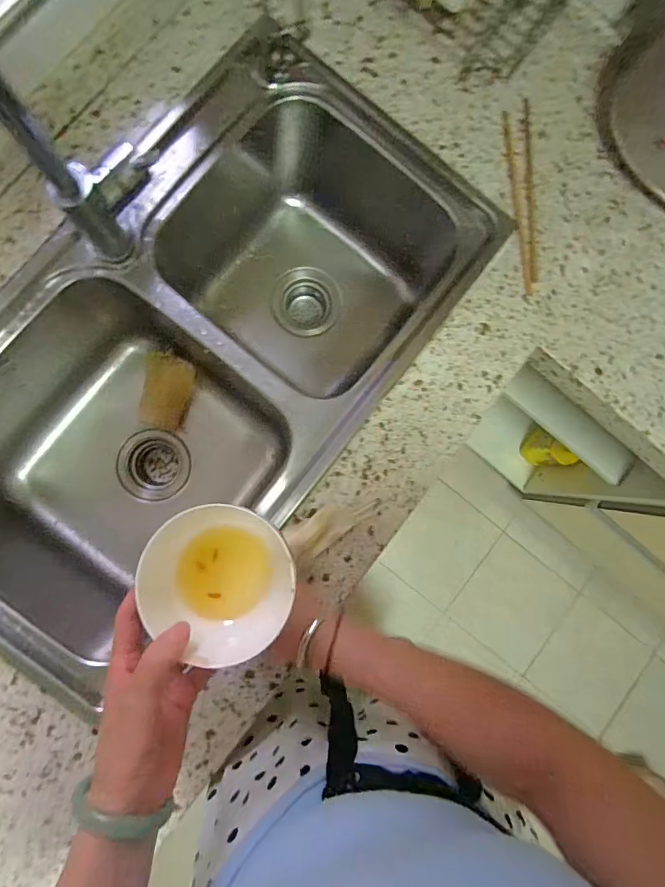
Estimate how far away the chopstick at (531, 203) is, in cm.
56.8
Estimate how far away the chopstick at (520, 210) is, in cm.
56.8
